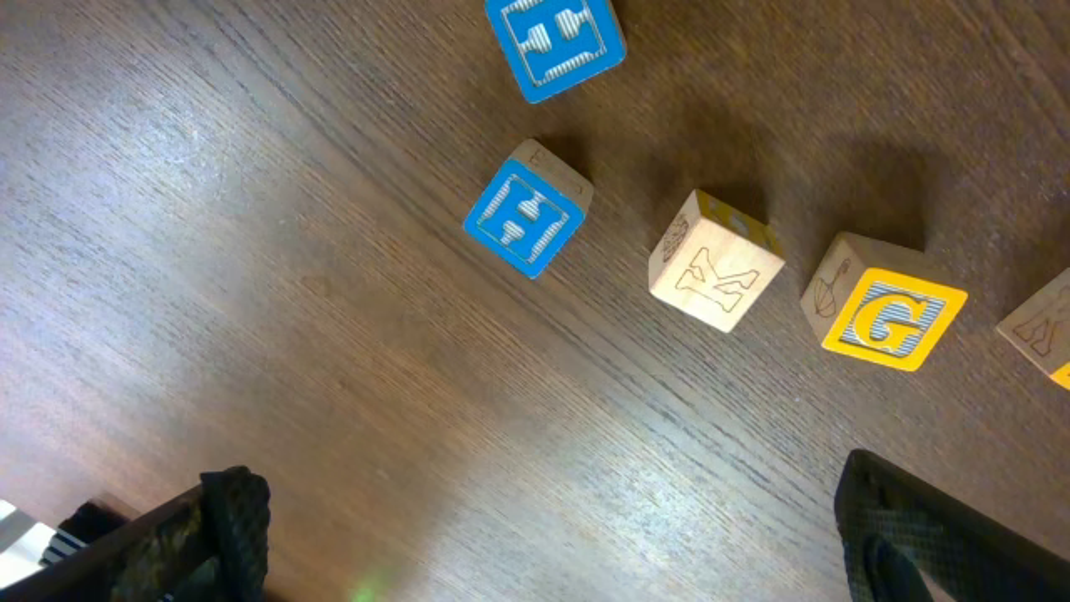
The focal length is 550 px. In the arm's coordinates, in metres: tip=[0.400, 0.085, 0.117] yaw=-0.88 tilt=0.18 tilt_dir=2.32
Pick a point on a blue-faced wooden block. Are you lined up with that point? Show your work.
Blue-faced wooden block: at (529, 211)
Where the gripper would land: (594, 246)
Error right in the picture ≈ -0.018 m
Error up in the picture ≈ 0.022 m
Picture right, in the arm's axes = (cos(yaw), sin(yaw)) = (cos(-0.88), sin(-0.88)) = (0.637, -0.771)
Picture up, in the arm's axes = (-sin(yaw), cos(yaw)) = (0.771, 0.637)
Move = error right × picture right + error up × picture up = -0.018 × (0.637, -0.771) + 0.022 × (0.771, 0.637) = (0.005, 0.028) m
Target = tip + move = (0.400, 0.085) + (0.005, 0.028) = (0.405, 0.113) m
Distance to move = √(0.005² + 0.028²) = 0.028 m
Lined up (within 0.02 m)? 0.028 ≥ 0.02, so no
